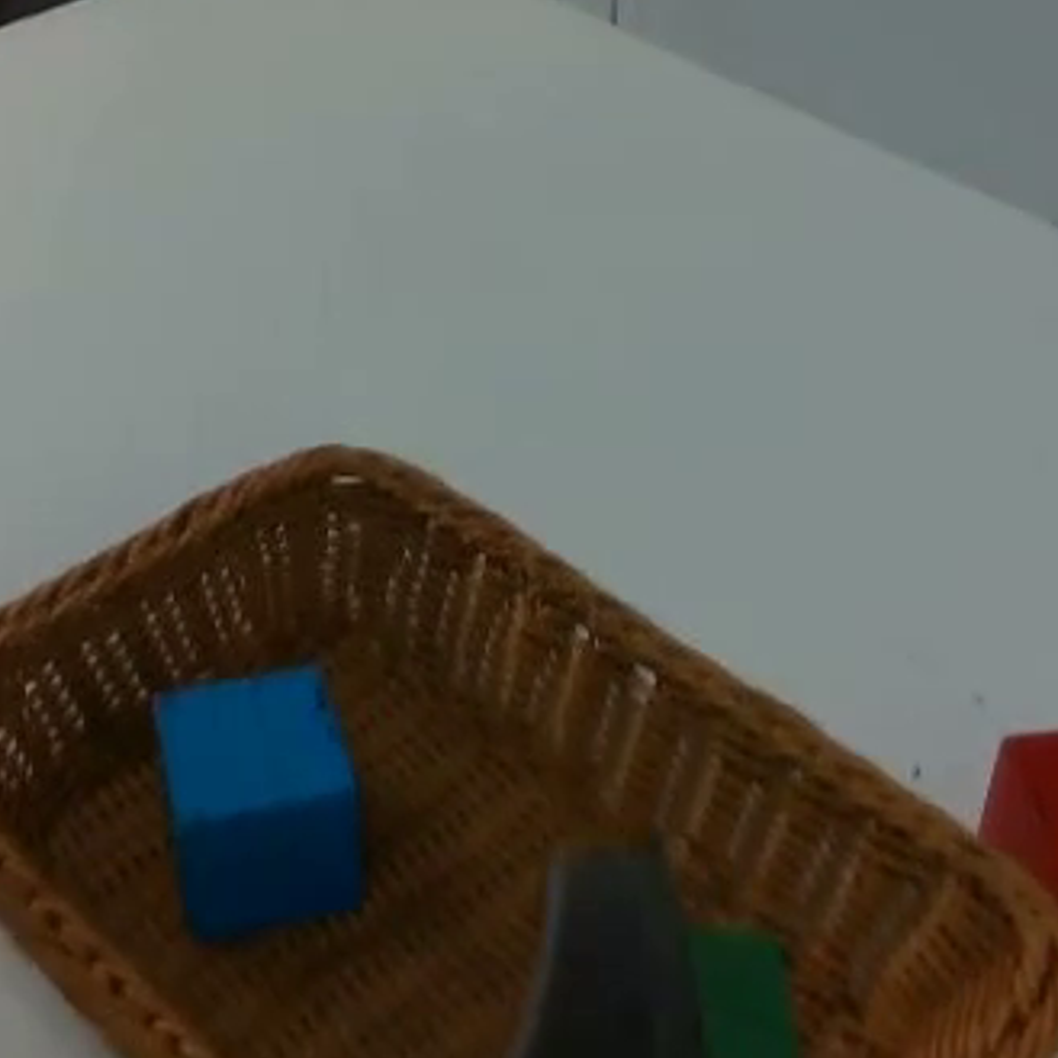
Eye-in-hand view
In the camera image, is it false that the blue cube near (258, 779) isn't on the green cube near (738, 966)'s right? No
If the green cube near (738, 966) were slid straight up to the top edge of the photo, would it still be in the left half? No
Calling sorted(objects, key=lambda o: o.y) on pixel coordinates with y pointing down, which is first, the green cube near (738, 966) or the blue cube near (258, 779)? The blue cube
